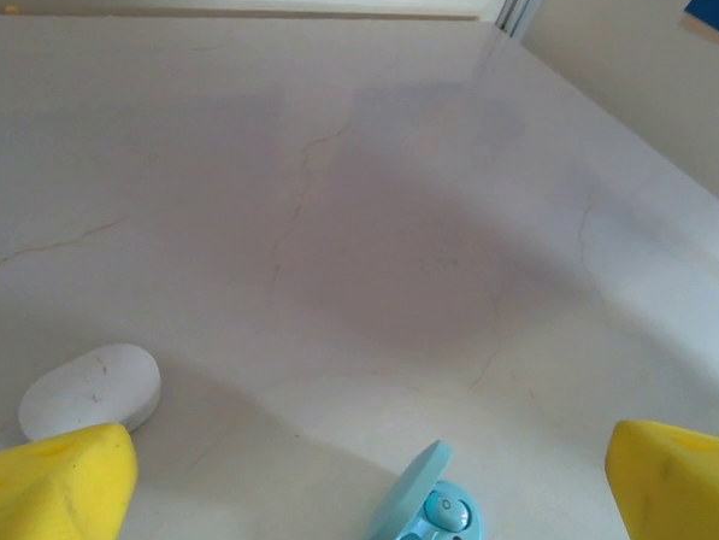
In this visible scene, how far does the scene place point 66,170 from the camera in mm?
331

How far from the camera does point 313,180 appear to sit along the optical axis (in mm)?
393

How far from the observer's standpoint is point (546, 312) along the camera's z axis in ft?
1.190

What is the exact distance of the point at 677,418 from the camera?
328 mm

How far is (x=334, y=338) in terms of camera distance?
0.299m

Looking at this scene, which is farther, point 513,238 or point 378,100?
point 378,100

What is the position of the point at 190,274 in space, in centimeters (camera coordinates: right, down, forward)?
(-10.7, 0.3, 30.2)

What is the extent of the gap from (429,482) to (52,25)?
509 mm

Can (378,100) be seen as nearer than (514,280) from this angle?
No

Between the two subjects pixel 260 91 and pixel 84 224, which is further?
pixel 260 91

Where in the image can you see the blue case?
(428,517)

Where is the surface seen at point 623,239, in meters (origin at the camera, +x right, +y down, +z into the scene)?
(0.257, -0.030, 0.457)

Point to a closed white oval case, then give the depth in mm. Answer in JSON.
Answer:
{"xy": [90, 393], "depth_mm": 213}

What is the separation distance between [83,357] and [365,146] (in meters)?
0.303

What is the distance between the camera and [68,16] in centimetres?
45.8

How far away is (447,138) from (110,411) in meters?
0.402

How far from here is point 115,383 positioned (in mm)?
219

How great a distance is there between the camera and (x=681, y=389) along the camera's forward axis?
13.66 inches

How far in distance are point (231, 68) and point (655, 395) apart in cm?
47.1
